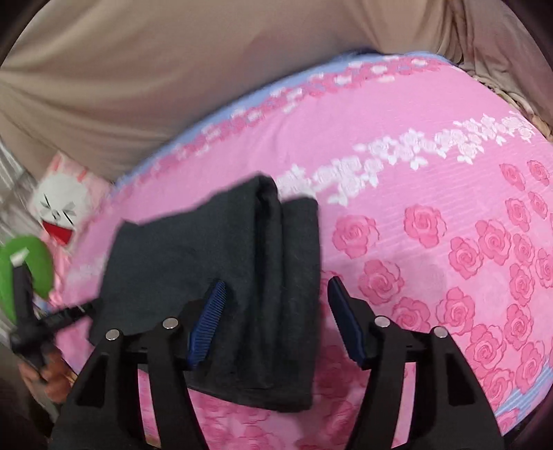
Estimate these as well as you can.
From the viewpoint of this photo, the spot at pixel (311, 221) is 165 millimeters away.
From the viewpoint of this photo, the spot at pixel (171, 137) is 557 millimeters away.
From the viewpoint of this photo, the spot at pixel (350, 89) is 293 millimeters away.
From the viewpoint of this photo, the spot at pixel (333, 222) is 168 millimeters away.
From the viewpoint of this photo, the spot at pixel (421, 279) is 112 millimeters away.
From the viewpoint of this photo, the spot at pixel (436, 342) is 53 millimeters away.
